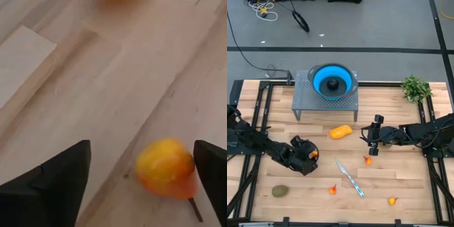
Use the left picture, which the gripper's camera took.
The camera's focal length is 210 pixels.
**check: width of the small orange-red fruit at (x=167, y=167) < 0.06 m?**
yep

